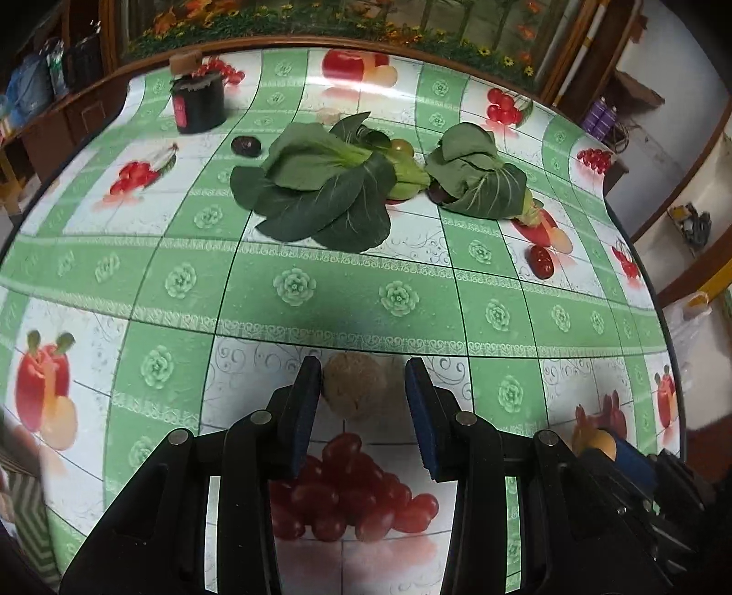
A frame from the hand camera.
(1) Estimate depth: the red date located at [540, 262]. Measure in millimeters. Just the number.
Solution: 189
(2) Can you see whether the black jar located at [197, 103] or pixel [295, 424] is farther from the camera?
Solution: black jar located at [197, 103]
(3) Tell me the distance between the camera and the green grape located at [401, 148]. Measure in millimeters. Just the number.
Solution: 206
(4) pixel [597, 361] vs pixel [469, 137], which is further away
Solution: pixel [469, 137]
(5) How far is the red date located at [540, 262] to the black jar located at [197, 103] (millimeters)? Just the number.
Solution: 340
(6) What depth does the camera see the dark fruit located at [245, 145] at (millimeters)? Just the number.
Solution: 194
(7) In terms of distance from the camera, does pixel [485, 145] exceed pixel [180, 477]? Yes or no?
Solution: yes
